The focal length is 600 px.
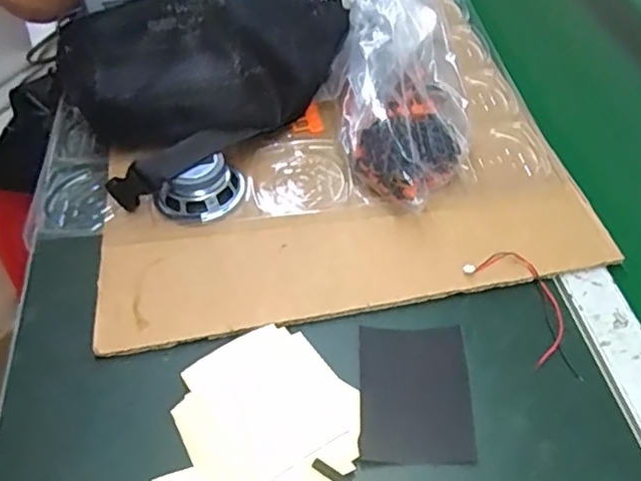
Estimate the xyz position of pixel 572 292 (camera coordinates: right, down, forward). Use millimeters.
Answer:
(189, 39, 443)

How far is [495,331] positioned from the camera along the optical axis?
0.42 metres

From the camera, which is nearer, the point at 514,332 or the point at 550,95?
the point at 514,332

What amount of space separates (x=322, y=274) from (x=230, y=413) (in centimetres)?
12.3

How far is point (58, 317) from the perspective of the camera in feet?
1.46

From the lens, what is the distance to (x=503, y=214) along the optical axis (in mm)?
485

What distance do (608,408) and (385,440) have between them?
0.15 metres

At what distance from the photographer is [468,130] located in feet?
1.75

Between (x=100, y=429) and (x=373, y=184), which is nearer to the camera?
(x=100, y=429)

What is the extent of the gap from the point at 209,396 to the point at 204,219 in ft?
0.51

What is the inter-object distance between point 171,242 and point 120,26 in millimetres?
185

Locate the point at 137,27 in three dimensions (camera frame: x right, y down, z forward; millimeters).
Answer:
(-152, -178, 514)

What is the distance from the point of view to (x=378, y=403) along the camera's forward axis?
39.2cm

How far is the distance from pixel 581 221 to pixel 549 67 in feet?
4.07

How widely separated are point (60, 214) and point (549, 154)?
415 mm

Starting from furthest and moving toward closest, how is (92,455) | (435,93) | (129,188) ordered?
1. (435,93)
2. (129,188)
3. (92,455)

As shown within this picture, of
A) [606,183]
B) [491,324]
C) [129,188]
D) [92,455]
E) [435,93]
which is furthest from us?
[606,183]

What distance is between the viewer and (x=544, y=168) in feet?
1.65

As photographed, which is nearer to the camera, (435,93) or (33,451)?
(33,451)

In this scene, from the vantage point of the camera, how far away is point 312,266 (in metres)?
0.46

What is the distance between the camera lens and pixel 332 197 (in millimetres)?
513

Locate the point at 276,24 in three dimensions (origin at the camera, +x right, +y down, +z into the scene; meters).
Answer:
(-0.040, -0.200, 0.562)

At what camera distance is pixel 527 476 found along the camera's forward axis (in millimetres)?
359
